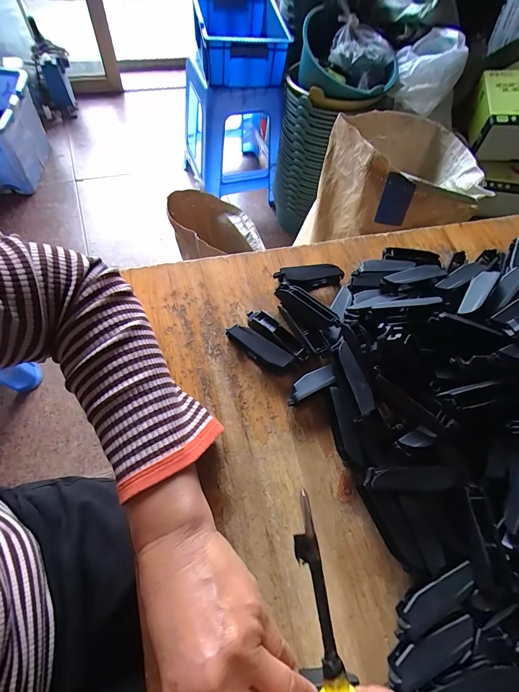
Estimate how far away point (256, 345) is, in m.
0.30
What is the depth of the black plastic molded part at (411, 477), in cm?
24.8
